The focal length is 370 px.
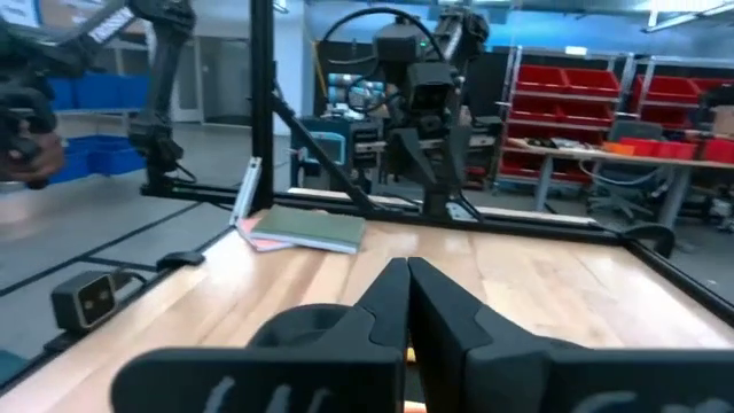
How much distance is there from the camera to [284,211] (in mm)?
694

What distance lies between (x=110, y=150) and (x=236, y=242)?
3697mm

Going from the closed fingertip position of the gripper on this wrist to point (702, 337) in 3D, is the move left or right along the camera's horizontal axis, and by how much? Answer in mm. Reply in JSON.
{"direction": "right", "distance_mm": 372}

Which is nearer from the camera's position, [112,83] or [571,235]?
[571,235]

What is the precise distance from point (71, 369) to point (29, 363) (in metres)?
0.044

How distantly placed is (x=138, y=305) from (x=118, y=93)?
4176 mm

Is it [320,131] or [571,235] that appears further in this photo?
[320,131]

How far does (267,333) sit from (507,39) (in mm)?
4722

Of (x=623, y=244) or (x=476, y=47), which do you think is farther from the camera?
(x=623, y=244)

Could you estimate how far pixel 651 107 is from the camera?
3.902m

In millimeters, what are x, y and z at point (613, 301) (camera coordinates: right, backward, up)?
(325, -489, -125)

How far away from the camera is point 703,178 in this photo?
3.269 metres

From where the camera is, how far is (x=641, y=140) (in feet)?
9.464

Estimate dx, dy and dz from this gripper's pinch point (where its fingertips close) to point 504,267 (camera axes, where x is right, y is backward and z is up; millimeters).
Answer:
(197, -458, -75)

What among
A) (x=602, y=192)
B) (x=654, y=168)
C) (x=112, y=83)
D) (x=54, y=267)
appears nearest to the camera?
(x=54, y=267)

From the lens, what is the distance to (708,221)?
3.483m

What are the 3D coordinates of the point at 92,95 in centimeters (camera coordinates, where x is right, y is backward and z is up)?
(-262.1, -347.1, 105.2)

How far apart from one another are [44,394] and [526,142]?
3.448 meters

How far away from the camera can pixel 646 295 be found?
0.512m

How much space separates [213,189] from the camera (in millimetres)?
816

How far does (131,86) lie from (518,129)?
13.707ft

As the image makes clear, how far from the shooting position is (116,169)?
11.541ft

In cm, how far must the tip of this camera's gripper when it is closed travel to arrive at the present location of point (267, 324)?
27.7

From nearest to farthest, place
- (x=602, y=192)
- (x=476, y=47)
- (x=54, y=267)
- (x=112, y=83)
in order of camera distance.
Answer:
1. (x=476, y=47)
2. (x=54, y=267)
3. (x=112, y=83)
4. (x=602, y=192)

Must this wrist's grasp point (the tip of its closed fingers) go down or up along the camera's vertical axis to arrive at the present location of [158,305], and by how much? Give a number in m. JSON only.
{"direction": "down", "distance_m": 0.093}

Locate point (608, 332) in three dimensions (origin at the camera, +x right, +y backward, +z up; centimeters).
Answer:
(27.6, -42.3, -14.4)

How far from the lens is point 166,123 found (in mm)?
764
